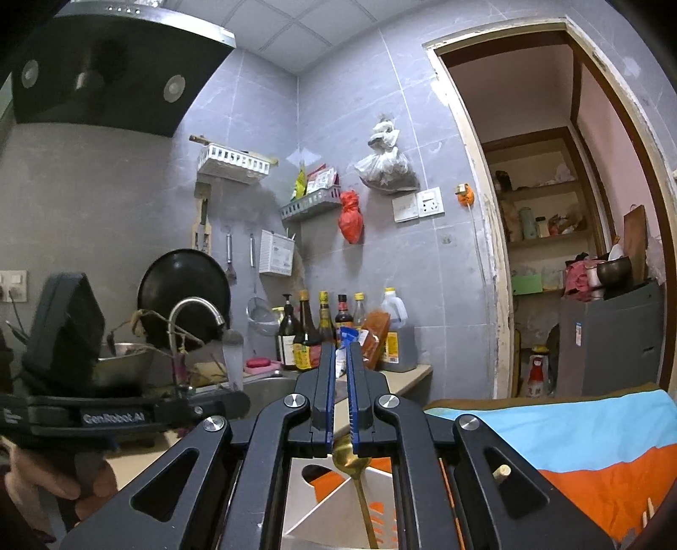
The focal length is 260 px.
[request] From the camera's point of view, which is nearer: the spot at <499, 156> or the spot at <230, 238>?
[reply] The spot at <230, 238>.
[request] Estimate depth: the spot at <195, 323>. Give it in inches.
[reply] Approx. 27.1 inches.
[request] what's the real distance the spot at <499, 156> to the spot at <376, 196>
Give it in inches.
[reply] Approx. 62.6 inches.
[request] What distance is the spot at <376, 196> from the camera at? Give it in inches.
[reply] Approx. 34.9 inches.
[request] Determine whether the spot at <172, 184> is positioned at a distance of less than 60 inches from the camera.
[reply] Yep.
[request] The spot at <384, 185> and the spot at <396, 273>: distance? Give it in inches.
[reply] Approx. 11.4 inches.
